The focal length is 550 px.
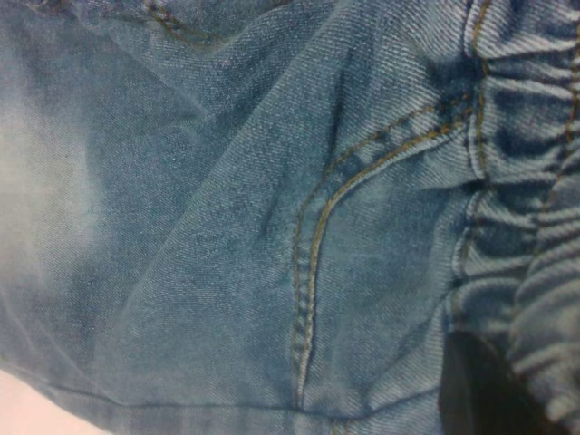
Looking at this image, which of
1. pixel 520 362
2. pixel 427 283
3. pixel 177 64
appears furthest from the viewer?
pixel 177 64

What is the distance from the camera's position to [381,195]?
150 millimetres

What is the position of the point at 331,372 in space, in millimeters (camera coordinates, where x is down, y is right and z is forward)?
(46, 14, 172)

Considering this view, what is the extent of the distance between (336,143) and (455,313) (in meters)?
0.055

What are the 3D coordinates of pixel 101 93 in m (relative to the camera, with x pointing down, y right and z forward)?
(-0.054, -0.077, 0.231)

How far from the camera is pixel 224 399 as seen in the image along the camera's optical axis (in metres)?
0.207

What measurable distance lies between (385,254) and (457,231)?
23 mm

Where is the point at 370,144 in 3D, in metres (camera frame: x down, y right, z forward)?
(-0.021, 0.023, 0.147)

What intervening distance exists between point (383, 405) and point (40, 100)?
0.208 m

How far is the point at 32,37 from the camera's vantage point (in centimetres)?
26.0

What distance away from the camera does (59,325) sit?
0.858ft

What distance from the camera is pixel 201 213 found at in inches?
7.11

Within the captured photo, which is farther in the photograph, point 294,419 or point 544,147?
point 294,419

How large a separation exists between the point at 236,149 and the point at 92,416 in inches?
6.37

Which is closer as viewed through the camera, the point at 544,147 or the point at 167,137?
the point at 544,147

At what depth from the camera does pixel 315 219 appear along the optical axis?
0.166 metres

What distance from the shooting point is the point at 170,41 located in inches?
7.33

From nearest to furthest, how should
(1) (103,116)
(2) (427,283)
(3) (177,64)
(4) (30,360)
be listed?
(2) (427,283)
(3) (177,64)
(1) (103,116)
(4) (30,360)

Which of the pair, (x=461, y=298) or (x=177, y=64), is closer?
(x=461, y=298)

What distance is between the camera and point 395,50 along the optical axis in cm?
13.4

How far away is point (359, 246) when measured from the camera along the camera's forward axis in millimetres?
160

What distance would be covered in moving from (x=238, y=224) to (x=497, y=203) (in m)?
0.077

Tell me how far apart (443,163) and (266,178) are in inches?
2.07
